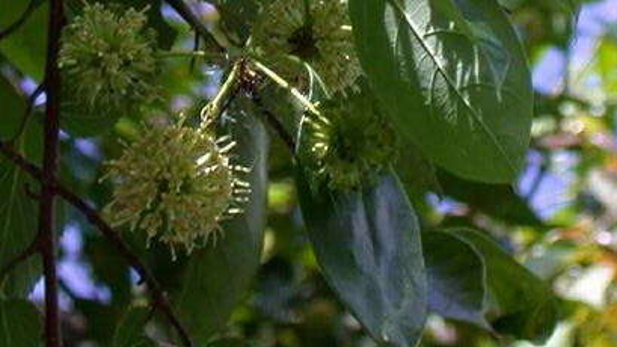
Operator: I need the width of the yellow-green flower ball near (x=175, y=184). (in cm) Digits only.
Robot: 2.5
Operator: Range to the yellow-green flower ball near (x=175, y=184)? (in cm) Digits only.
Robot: 52.1
